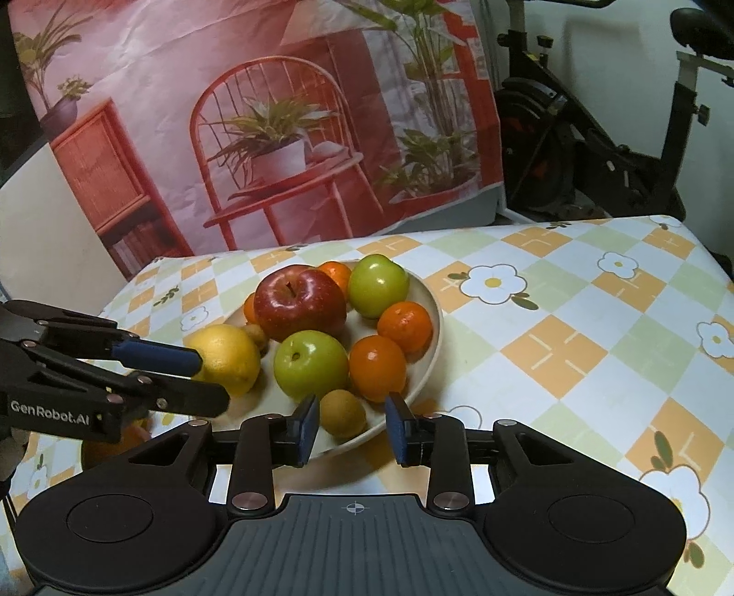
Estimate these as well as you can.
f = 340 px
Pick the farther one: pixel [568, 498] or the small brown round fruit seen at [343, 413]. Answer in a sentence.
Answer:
That would be the small brown round fruit seen at [343, 413].
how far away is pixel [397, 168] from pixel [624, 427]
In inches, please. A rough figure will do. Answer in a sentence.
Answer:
I get 37in.
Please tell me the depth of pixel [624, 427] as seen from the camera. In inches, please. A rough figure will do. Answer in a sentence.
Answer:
I'd say 6in.
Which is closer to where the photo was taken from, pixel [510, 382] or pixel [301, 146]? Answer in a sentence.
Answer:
Pixel [510, 382] is in front.
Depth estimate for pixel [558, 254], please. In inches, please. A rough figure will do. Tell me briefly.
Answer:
11in, roughly.
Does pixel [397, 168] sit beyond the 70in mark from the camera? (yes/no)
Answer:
No
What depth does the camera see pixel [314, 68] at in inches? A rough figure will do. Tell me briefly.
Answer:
Somewhere near 27in.
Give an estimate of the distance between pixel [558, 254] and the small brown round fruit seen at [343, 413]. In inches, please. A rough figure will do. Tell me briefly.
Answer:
Looks like 10in.
